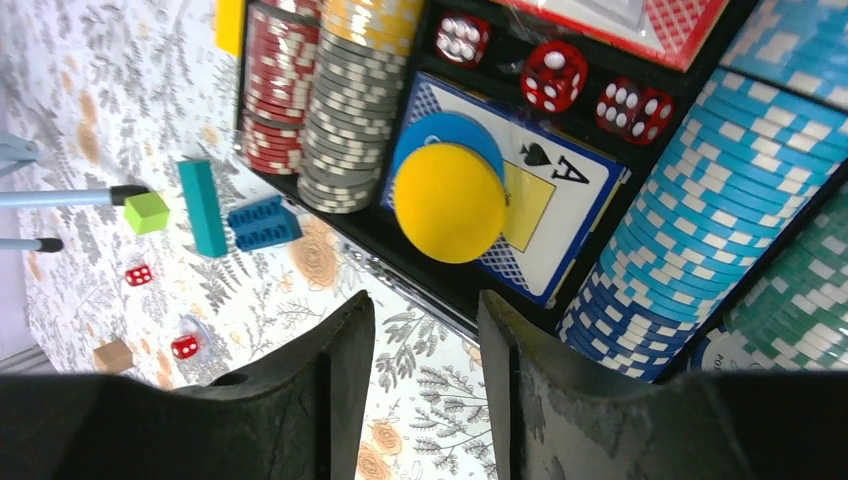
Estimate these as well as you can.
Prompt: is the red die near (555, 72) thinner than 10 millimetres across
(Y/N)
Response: N.

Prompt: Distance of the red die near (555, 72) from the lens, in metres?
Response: 0.152 metres.

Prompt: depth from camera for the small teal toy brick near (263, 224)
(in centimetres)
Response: 29.7 centimetres.

